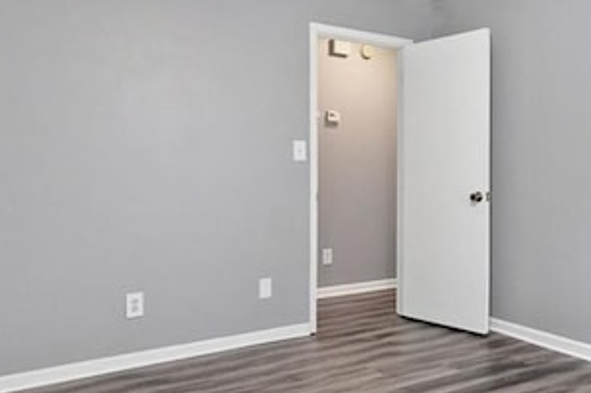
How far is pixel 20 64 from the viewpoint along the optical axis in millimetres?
3137

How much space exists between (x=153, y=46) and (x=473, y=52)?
1.97 m

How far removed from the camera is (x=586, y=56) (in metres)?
3.11

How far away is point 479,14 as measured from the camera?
388 centimetres

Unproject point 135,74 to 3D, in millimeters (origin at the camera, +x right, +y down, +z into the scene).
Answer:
(-840, -667, 3387)

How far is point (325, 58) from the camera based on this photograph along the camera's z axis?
5.21 m

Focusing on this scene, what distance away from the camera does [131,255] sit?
3.37m

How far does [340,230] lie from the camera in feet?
17.4

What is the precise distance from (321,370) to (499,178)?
1.72 m

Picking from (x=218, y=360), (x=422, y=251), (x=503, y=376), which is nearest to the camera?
(x=503, y=376)

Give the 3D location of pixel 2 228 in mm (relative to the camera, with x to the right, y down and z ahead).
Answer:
(-1374, 159, 3087)

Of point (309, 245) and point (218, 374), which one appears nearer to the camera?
point (218, 374)

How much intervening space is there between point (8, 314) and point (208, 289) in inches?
39.0

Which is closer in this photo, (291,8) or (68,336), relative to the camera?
(68,336)

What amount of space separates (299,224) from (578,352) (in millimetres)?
1909

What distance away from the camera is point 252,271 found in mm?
3701

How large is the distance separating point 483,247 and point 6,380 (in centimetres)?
273

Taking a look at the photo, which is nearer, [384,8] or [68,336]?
[68,336]

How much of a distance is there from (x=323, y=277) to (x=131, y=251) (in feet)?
7.29

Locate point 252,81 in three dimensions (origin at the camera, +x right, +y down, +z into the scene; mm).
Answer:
(-239, -707, 3699)

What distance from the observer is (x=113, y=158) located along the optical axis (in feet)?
10.9

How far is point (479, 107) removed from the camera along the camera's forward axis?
3672 millimetres

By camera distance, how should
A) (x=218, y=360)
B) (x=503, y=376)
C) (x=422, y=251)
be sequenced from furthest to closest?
(x=422, y=251) → (x=218, y=360) → (x=503, y=376)
